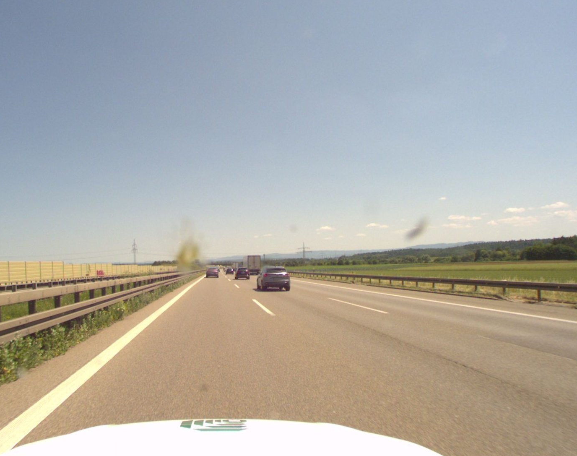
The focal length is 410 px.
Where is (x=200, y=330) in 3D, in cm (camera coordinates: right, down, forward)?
(-216, 244, 946)

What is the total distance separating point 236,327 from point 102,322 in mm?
3553

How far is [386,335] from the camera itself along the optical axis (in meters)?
9.22

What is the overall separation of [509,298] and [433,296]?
2905mm

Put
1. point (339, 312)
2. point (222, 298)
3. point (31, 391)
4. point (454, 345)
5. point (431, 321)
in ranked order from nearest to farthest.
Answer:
1. point (31, 391)
2. point (454, 345)
3. point (431, 321)
4. point (339, 312)
5. point (222, 298)

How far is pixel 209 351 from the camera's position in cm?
702

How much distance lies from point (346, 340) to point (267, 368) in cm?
299

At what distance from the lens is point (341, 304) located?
1648cm

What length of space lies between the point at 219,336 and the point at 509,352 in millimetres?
5303

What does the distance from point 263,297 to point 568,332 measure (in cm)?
1235

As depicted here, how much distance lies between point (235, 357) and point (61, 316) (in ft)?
12.6

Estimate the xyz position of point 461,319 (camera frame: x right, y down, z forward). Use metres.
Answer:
(4.64, 2.57, 12.40)

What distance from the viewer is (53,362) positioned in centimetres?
586

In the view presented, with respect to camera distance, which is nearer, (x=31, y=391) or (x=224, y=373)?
(x=31, y=391)

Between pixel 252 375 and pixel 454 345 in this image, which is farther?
pixel 454 345

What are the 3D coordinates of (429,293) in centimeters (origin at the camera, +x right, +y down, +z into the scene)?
(737, 360, 2408)

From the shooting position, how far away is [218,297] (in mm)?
20340

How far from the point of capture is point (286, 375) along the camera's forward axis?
5619 mm

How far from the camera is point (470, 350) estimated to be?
25.6 ft

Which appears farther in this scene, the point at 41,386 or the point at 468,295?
the point at 468,295

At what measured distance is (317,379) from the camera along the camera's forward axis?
5.53m

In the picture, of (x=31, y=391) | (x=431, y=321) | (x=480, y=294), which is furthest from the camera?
(x=480, y=294)

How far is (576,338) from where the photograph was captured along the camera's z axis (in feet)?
30.5
